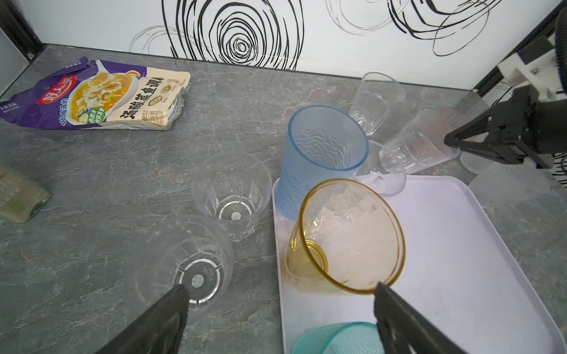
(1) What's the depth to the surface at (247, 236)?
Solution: Relative to the camera, the surface at (247, 236) sits at a depth of 10.8 in.
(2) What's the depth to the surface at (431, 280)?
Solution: Relative to the camera, the surface at (431, 280) sits at a depth of 11.3 in.
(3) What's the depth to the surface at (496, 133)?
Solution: Relative to the camera, the surface at (496, 133) sits at a depth of 10.0 in.
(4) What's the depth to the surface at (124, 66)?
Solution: Relative to the camera, the surface at (124, 66) sits at a depth of 15.2 in.
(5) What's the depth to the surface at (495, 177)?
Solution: Relative to the camera, the surface at (495, 177) sits at a depth of 13.3 in.
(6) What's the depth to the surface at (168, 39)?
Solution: Relative to the camera, the surface at (168, 39) sits at a depth of 18.0 in.
